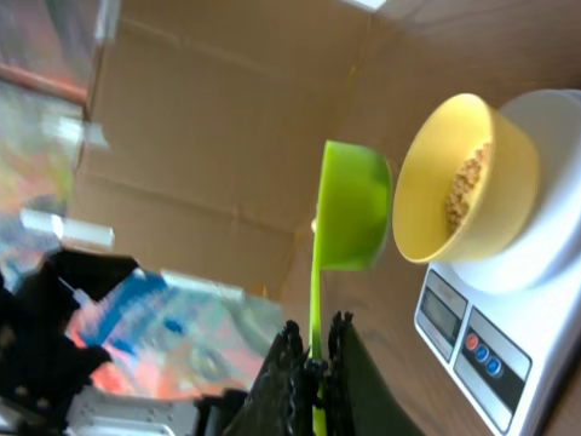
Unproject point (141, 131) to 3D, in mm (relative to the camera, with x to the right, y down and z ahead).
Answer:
(-377, -219, 1005)

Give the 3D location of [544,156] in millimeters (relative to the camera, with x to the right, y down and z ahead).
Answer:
(154, -37, 230)

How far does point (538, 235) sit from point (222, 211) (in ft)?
2.975

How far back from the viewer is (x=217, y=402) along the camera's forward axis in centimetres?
55.3

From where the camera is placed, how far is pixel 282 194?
3.502ft

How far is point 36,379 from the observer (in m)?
0.313

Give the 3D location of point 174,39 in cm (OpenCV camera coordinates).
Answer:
(-27.9, -43.3, 95.5)

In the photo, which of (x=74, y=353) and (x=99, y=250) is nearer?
(x=74, y=353)

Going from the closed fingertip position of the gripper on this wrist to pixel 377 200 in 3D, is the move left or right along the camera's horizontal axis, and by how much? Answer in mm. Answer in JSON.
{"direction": "right", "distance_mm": 23}

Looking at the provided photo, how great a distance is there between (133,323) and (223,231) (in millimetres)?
376

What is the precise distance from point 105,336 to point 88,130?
57.2cm

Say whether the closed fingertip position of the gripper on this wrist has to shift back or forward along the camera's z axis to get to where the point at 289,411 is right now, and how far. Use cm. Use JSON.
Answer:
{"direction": "back", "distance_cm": 3.1}

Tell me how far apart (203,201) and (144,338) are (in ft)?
1.454

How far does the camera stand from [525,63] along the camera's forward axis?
0.335m

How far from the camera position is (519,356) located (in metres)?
0.233

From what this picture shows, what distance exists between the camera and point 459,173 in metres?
0.311

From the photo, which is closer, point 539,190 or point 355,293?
point 539,190

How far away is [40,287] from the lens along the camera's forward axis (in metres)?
0.358

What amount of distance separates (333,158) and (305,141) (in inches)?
36.55

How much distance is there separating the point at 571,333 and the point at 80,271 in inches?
15.68

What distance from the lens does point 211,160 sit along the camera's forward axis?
1.031 metres

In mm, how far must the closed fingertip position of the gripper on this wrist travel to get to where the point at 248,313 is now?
1100

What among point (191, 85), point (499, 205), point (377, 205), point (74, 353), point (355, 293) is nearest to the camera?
point (377, 205)

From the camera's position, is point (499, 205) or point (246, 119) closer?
point (499, 205)

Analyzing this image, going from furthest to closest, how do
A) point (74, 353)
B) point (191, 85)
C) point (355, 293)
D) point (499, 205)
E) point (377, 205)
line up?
point (191, 85) > point (355, 293) > point (74, 353) > point (499, 205) > point (377, 205)

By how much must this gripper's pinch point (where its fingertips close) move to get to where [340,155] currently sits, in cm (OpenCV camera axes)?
(1.3, -5.4, 3.0)

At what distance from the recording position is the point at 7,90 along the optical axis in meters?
0.972
